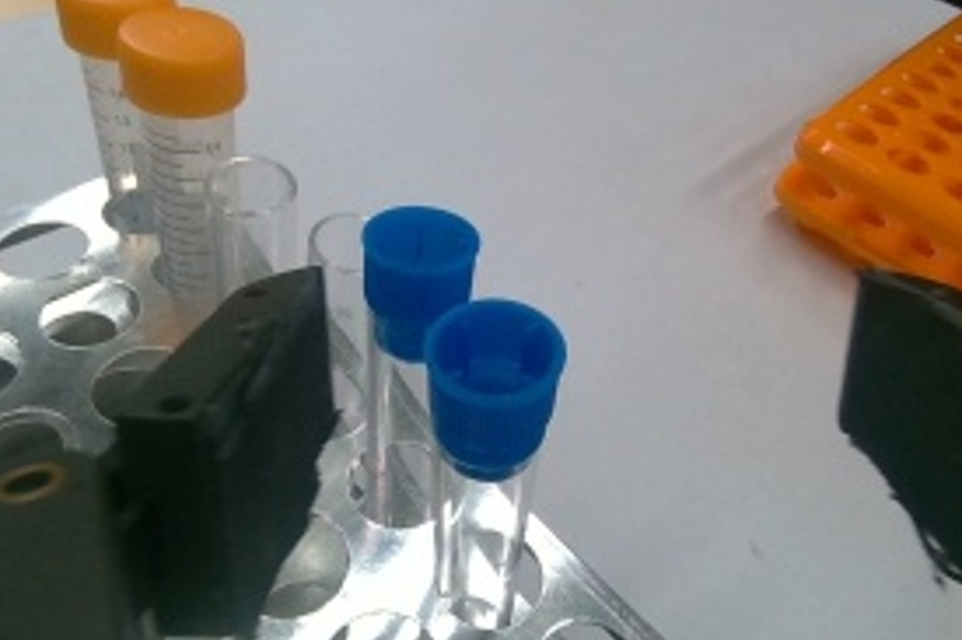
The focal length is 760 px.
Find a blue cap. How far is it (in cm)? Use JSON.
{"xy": [498, 347], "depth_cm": 7.7}
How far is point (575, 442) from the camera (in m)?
0.24
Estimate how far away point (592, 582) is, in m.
0.13
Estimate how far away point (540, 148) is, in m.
0.34
